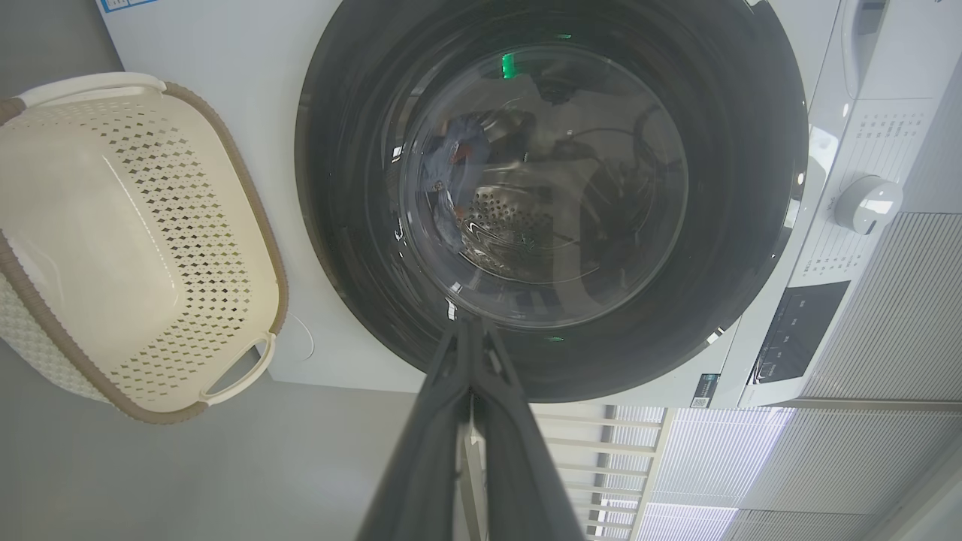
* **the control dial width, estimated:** 4.8 cm
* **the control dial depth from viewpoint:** 31.1 cm
